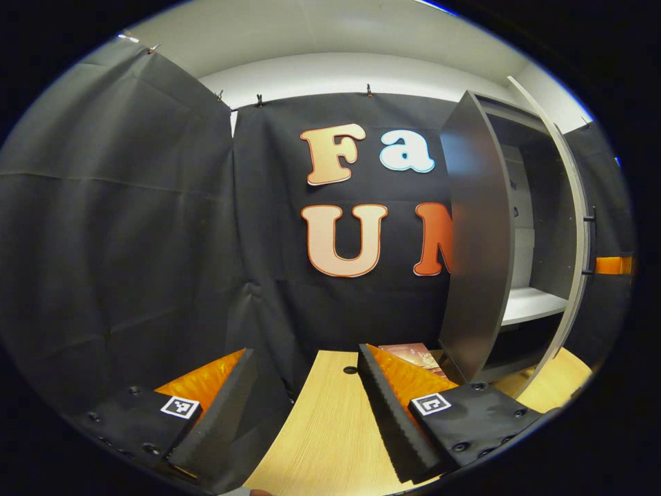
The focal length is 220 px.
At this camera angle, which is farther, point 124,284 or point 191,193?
point 191,193

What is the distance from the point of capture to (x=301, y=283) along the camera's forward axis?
908mm

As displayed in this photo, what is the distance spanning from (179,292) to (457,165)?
0.931 metres

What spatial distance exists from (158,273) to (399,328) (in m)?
0.891

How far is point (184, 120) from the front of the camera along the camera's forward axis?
0.526m

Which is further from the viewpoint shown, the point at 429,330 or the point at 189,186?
the point at 429,330

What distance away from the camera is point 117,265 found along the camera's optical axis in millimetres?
310

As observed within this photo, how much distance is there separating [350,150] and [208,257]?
2.419 feet

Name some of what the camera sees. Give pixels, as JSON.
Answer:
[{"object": "pale shelf", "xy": [532, 303]}, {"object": "wooden bench", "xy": [326, 441]}]

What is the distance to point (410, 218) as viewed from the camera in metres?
0.802

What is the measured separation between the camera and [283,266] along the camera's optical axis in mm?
924

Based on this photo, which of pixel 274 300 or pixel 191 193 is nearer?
pixel 191 193

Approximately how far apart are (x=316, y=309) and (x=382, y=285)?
30.1 cm

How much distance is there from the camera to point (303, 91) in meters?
0.900

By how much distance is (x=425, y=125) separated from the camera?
80.4cm

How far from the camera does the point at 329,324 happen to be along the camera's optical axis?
895mm

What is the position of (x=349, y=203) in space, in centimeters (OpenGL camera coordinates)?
(7.7, 19.7, -84.5)

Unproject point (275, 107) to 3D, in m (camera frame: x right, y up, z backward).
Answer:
(-0.254, 0.826, -0.896)
